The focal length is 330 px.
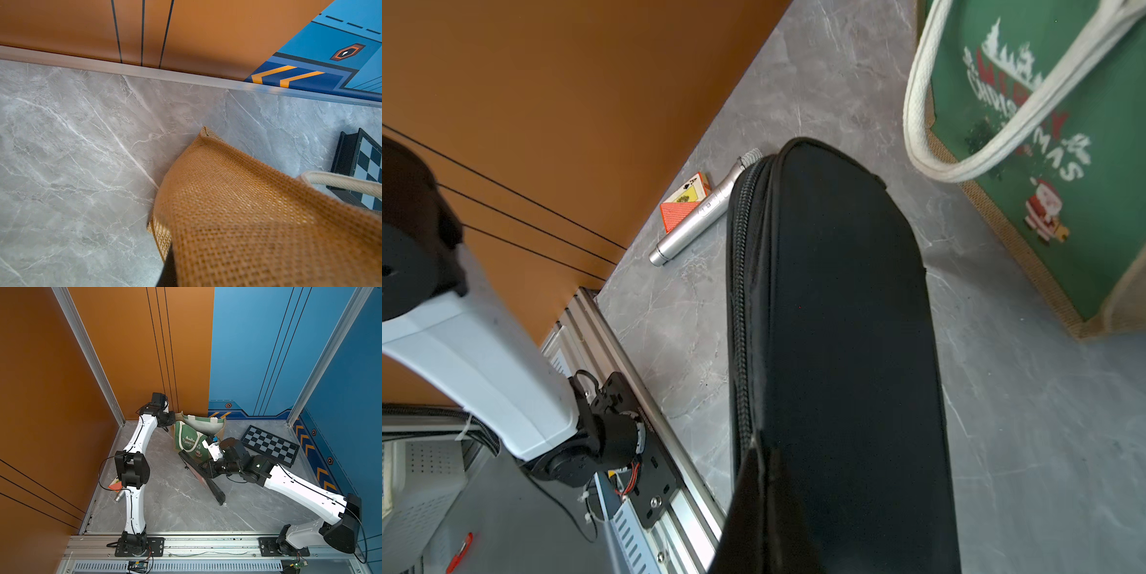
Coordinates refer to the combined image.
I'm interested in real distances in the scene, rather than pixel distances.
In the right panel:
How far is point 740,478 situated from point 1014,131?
0.654 feet

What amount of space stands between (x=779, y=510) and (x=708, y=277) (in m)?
0.42

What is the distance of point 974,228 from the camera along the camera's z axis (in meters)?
0.32

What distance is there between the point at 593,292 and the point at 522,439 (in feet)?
1.29

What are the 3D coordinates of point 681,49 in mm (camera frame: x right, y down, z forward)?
(-134, -357, 525)

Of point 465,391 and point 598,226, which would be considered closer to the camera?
point 465,391

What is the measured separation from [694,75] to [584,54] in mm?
170

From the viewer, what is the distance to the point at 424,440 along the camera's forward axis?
59.0cm

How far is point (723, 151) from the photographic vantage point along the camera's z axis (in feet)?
1.82

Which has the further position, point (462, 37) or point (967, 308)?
point (462, 37)

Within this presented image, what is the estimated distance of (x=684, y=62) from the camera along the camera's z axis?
53.8 cm

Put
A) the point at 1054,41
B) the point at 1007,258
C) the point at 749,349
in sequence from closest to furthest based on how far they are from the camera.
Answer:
the point at 749,349 → the point at 1054,41 → the point at 1007,258

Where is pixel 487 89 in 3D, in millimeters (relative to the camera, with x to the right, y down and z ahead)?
(-354, -235, 419)

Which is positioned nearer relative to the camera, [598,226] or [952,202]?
[952,202]

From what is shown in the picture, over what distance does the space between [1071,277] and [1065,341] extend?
4.9 centimetres

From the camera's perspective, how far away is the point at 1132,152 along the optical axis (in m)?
0.15

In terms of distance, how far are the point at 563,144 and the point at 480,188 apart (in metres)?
0.12

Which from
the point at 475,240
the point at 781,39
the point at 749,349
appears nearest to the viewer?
the point at 749,349

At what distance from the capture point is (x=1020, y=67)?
0.614 feet

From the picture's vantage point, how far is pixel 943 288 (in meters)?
0.32

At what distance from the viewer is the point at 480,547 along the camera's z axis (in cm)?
54.8

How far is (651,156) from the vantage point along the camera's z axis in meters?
0.58

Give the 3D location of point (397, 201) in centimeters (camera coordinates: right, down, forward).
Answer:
(-18.7, -4.1, 16.8)
